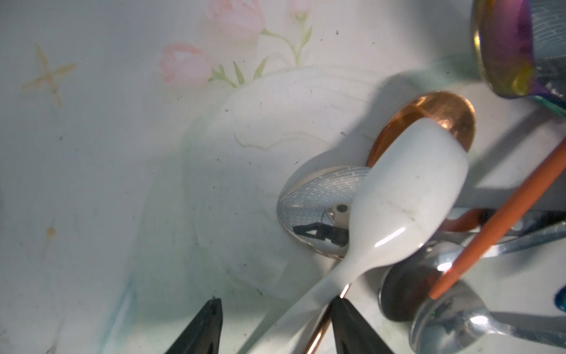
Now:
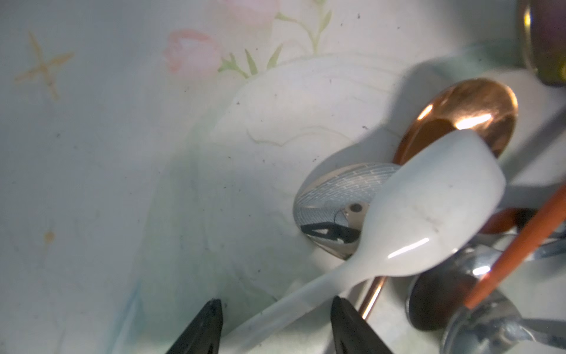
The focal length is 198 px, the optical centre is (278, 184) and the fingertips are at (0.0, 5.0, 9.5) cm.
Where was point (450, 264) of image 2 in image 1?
[419, 259]
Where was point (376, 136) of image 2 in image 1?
[353, 141]
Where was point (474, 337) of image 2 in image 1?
[442, 327]
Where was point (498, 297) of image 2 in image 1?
[463, 291]
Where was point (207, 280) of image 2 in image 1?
[197, 273]
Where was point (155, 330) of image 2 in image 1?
[148, 319]
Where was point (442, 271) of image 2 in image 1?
[412, 265]
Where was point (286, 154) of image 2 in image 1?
[271, 157]
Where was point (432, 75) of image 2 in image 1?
[404, 85]
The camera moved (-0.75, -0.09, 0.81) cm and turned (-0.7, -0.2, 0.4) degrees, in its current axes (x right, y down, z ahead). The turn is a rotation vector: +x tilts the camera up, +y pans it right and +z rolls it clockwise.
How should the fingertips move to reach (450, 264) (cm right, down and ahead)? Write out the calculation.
Match in image 1: (419, 259)
Lens distortion: small
Without the rotation = (419, 259) rotated by (0.7, 0.2, -0.4) degrees = (420, 255)
Parallax in x = 420 - 450 = -30 px
Pixels from centre = 420 - 278 = 142 px
Depth = (focal length × move right - pixels from centre × move ahead) / parallax = (198 × (-0.75) - 142 × 0.81) / (-30) = (-148.5 - 115.02) / (-30) = -263.52 / (-30) = 8.8 cm
Right of the camera ≈ 7.6 cm
Down from the camera ≈ 3.3 cm
From the fingertips = (right, down, depth) - fingertips = (7.6, 3.3, 8.8) - (0.0, 5.0, 9.5) = (7.6, -1.7, -0.7) cm
Between the fingers? no
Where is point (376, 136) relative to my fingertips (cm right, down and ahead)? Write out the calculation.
Match in image 1: (353, 141)
Lens distortion: small
Without the rotation = (353, 141) rotated by (0.7, 0.2, -0.4) degrees = (354, 138)
Parallax in x = 354 - 376 = -22 px
Pixels from centre = 354 - 278 = 76 px
Depth = (focal length × move right - pixels from centre × move ahead) / parallax = (198 × (-0.75) - 76 × 0.81) / (-22) = (-148.5 - 61.56) / (-22) = -210.06 / (-22) = 9.5 cm
Right of the camera = (x - centre x) × depth / focal length = (376 - 278) × 9.5 / 198 = 4.7 cm
Down from the camera = (y - centre y) × depth / focal length = (136 - 184) × 9.5 / 198 = -2.3 cm
From the fingertips = (right, down, depth) - fingertips = (4.7, -2.3, 9.5) - (0.0, 5.0, 9.5) = (4.7, -7.3, 0.0) cm
Between the fingers? no
